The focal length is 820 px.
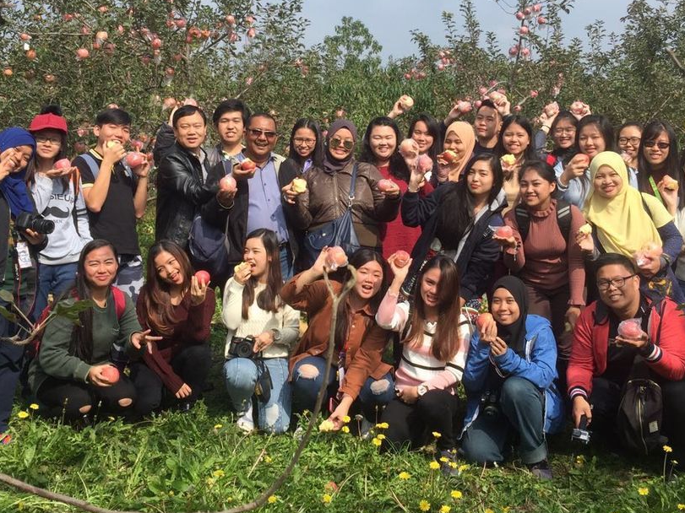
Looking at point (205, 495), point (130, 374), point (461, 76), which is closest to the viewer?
point (205, 495)

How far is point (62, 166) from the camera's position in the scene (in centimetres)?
416

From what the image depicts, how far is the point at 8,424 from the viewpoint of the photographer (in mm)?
4188

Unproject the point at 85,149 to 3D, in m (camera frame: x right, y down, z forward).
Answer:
(-1.94, -0.81, 6.14)

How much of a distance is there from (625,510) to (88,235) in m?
2.93

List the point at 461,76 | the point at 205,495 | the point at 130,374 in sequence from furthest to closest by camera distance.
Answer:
the point at 461,76 > the point at 130,374 > the point at 205,495

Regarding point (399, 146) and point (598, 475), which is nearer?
point (598, 475)

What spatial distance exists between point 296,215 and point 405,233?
2.36 ft

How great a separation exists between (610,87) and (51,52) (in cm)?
590

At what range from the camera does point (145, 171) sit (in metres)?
4.68

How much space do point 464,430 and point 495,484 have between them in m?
0.37

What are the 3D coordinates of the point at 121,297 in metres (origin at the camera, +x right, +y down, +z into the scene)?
(-1.17, 0.21, 4.35)

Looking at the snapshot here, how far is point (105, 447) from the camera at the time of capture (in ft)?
13.1

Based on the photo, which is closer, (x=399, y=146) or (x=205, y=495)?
(x=205, y=495)

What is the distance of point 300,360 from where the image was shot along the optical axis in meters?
4.40

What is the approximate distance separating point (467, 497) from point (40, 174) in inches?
105

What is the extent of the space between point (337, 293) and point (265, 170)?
3.32 feet

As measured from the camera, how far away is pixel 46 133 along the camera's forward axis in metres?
4.25

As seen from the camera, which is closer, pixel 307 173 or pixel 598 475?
pixel 598 475

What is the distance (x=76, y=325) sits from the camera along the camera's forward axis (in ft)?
14.4

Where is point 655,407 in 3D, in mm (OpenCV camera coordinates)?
(1435, 689, 3827)

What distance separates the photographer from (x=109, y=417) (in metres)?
4.32

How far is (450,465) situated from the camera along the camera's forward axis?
382cm
